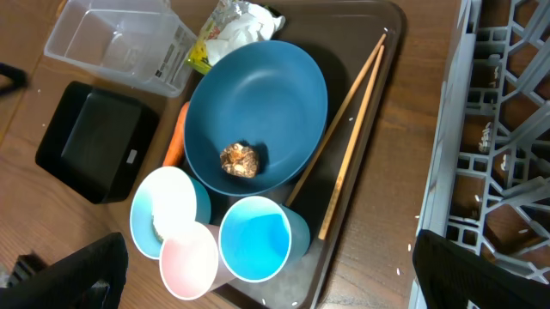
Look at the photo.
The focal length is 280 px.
Horizontal side of the carrot where the fingertips appear: right
Along the image's vertical axis, the pink cup is displaced from the carrot in this direction: down.
Looking at the pink cup, you'd find the gripper off to the right in this shot.
